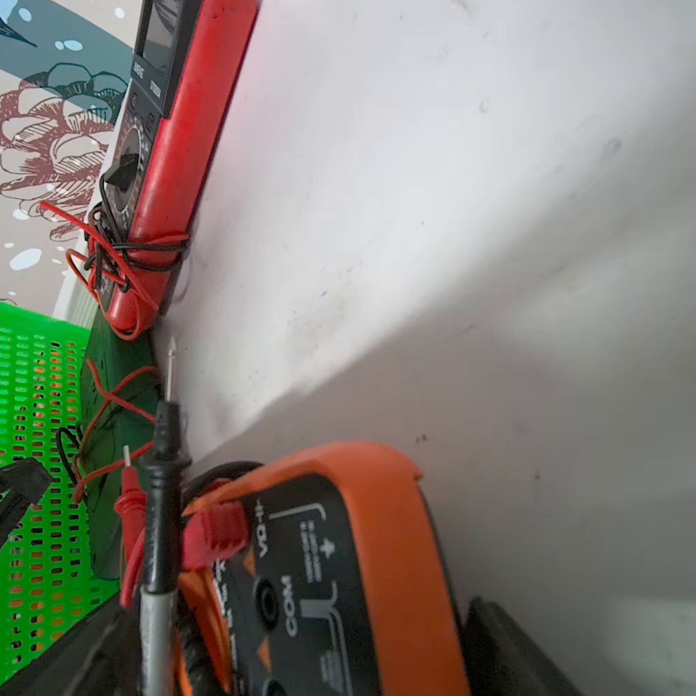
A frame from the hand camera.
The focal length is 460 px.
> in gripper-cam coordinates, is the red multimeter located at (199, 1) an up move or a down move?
up
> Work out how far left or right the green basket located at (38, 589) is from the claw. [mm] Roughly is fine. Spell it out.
left one hundred sixty millimetres
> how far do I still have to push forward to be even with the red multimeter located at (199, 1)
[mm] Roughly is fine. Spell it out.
one hundred ninety-two millimetres
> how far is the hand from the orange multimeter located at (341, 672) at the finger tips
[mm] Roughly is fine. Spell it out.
sixteen millimetres
